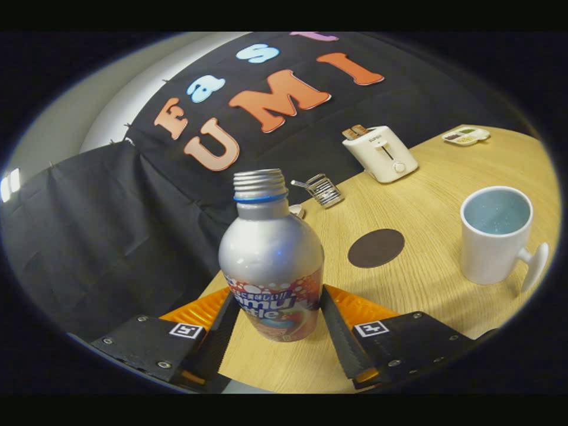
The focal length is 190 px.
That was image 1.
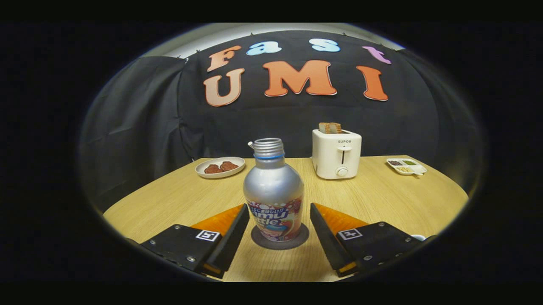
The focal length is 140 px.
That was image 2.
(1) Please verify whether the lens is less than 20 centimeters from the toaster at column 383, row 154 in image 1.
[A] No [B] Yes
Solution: A
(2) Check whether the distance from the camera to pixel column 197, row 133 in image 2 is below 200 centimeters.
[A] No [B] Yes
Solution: B
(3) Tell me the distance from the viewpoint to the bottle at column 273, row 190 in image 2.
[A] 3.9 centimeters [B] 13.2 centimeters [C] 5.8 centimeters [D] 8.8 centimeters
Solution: B
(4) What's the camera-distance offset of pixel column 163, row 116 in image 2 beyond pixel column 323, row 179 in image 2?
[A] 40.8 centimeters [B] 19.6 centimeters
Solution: A
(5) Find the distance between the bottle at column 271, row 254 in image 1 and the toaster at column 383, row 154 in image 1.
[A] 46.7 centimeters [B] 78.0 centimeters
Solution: A
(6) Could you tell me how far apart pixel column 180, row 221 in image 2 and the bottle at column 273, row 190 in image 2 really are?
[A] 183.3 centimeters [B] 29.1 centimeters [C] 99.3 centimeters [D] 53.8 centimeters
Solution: B
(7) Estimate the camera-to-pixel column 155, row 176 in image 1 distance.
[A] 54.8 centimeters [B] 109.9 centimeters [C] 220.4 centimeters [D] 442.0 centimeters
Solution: B
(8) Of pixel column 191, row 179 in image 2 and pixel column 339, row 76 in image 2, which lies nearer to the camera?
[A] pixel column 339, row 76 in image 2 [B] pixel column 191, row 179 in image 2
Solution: B
